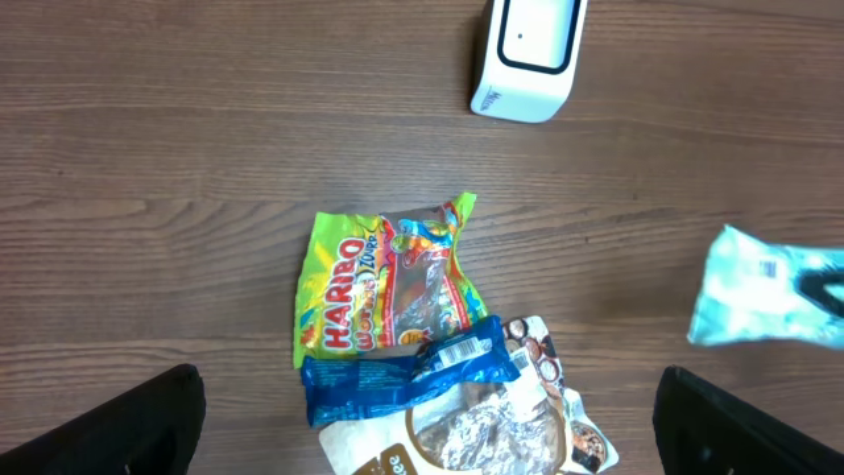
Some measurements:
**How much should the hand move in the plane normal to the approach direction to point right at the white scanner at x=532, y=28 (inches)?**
right: 3.9 inches / up: 2.9 inches

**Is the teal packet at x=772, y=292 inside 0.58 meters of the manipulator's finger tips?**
yes

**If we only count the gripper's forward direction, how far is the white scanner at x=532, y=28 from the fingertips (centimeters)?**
36.6 centimeters

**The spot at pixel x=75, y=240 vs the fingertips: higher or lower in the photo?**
higher

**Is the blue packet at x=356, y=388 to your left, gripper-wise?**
yes

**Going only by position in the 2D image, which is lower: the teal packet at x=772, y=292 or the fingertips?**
the fingertips

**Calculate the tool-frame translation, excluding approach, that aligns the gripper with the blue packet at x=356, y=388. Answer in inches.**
left: 2.2 inches / down: 7.8 inches

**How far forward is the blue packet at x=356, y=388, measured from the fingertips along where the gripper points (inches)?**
7.7 inches

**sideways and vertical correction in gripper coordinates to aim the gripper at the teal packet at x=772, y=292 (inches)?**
right: 9.4 inches / down: 3.5 inches

